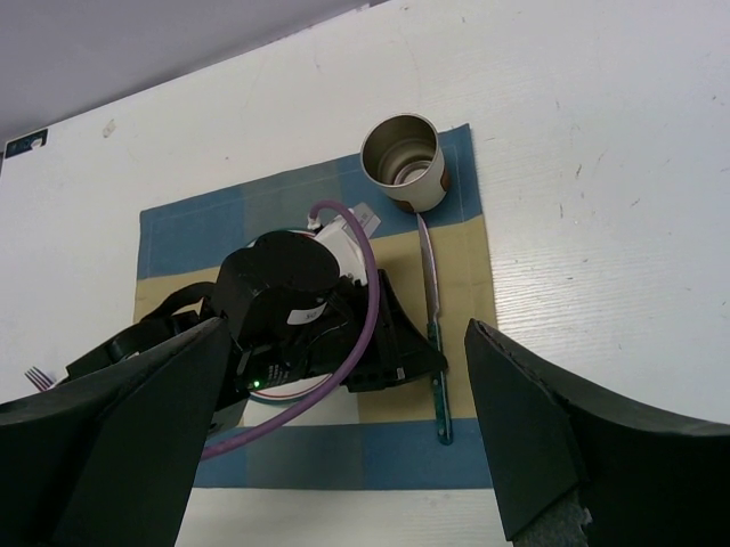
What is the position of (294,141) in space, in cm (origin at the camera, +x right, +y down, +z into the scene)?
(-9.1, -17.9, 57.7)

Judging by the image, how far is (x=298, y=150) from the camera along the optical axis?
0.57 metres

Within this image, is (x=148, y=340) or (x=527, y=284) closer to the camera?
(x=148, y=340)

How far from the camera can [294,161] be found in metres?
0.57

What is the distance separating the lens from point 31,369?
63.6 cm

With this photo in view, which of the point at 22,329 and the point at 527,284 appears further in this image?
the point at 22,329

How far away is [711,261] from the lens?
15.00 inches

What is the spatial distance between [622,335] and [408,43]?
0.41 metres

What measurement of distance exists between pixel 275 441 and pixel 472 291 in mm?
267

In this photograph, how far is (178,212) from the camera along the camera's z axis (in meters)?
0.62

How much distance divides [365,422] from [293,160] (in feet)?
1.09

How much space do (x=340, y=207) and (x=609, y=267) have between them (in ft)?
0.83

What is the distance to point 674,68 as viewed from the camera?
428mm

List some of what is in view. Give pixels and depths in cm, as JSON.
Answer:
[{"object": "knife", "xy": [439, 393], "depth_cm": 43.3}]

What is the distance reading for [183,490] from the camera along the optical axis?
114 millimetres

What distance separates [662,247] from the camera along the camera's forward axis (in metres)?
0.40

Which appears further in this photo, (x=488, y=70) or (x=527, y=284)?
(x=488, y=70)

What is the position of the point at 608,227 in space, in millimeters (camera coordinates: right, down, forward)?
(229, -50, 418)
